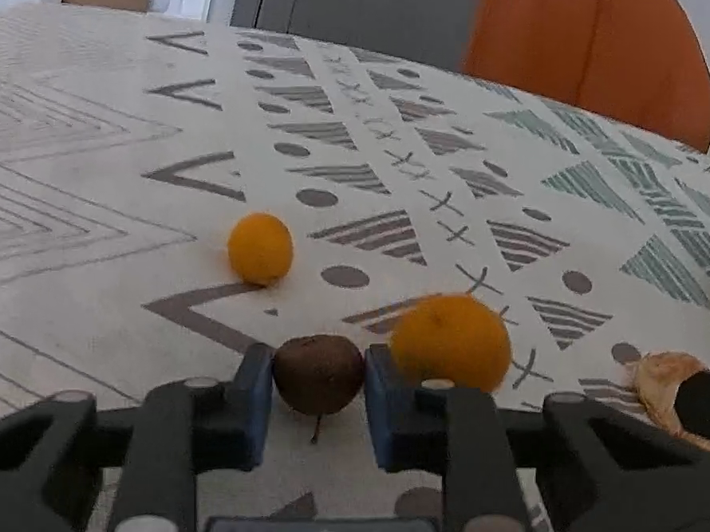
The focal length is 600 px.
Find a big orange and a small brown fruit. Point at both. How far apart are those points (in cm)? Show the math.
Big orange: pixel (451, 340), depth ≈ 16.1 cm
Small brown fruit: pixel (317, 372), depth ≈ 13.6 cm
Gap in the image plane ≈ 3.7 cm
Depth gap = 16.1 - 13.6 = 2.5 cm
Distance = √(gap in the image plane² + depth gap²) = √(3.7² + 2.5²) = 4.5 cm
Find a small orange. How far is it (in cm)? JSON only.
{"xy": [260, 246], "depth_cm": 20.2}
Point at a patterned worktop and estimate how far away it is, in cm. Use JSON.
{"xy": [9, 196], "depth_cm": 20.7}
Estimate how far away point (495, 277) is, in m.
0.26
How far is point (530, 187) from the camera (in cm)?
34.2
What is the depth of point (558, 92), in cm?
78.5
